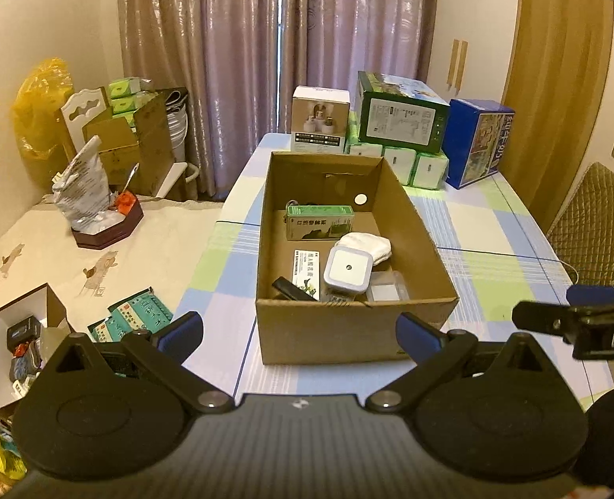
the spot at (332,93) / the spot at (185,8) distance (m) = 1.300
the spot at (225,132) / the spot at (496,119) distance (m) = 1.520
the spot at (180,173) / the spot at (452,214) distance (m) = 1.259
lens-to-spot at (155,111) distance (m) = 1.120
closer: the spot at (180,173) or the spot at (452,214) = spot at (452,214)
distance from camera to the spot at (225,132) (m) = 1.683
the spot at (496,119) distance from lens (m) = 0.626
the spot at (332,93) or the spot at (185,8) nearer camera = spot at (332,93)
